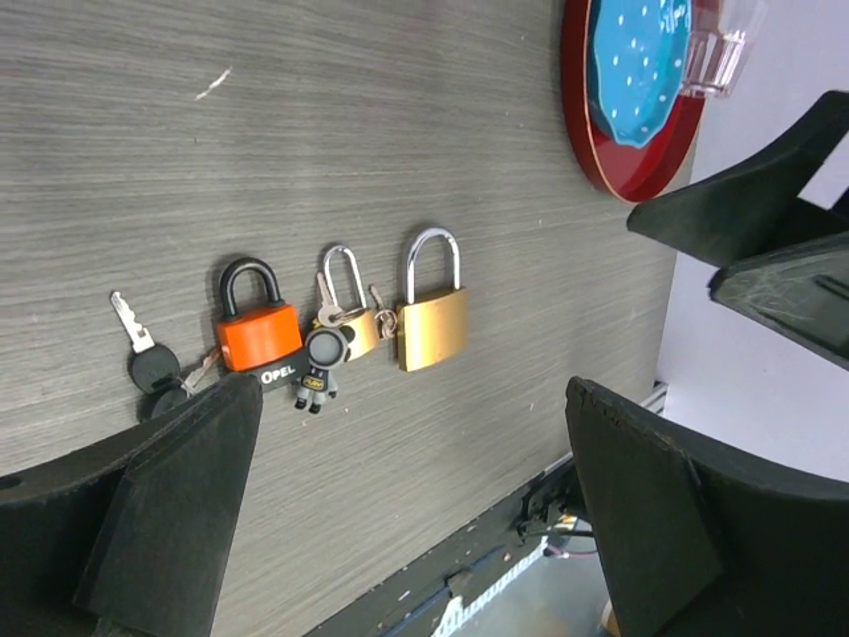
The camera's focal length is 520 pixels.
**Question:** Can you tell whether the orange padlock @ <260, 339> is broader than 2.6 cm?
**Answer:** yes

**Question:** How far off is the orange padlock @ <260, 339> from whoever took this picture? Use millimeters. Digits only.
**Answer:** 277

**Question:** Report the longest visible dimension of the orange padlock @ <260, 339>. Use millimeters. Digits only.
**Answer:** 71

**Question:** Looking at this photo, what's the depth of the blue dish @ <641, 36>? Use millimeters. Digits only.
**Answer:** 501

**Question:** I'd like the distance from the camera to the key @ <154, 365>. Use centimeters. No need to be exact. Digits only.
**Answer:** 26

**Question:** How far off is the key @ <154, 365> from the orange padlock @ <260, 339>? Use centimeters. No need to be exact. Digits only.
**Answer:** 5

